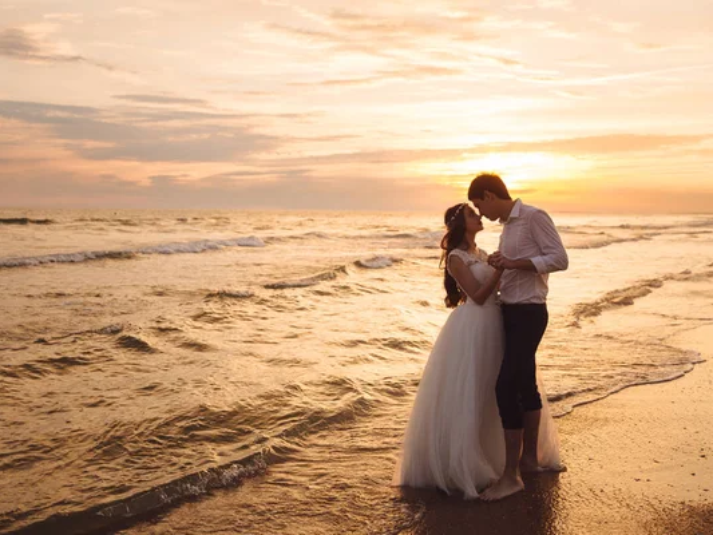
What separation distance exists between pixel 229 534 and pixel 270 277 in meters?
17.1

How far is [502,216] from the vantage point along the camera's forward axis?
16.6 feet

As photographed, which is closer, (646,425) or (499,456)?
(499,456)

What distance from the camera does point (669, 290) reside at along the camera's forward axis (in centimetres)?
1784

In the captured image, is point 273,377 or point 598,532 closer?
point 598,532

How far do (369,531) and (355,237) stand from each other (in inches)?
1713

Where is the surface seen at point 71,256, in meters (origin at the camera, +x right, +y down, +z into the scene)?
(-11.18, -0.45, 26.55)

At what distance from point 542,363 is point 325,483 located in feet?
16.7

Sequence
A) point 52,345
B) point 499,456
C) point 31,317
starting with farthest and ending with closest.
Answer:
point 31,317 > point 52,345 > point 499,456

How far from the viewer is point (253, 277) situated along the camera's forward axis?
2148 cm

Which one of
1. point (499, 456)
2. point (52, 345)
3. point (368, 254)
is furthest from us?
point (368, 254)

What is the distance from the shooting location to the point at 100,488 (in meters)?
5.38

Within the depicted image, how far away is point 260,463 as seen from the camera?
596cm

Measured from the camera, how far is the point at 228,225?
62810mm

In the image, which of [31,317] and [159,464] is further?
[31,317]

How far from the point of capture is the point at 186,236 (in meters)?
43.3

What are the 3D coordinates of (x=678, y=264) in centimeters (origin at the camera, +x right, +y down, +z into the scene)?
(1210, -12, 2578)

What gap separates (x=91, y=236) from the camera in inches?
1581

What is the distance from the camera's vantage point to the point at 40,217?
6978 cm

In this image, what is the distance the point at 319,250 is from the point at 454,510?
30.1 meters

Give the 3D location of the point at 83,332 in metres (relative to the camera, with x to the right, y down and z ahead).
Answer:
(-4.76, 1.13, 11.80)

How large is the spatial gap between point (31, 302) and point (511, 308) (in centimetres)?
1323

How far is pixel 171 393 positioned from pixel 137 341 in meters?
3.24
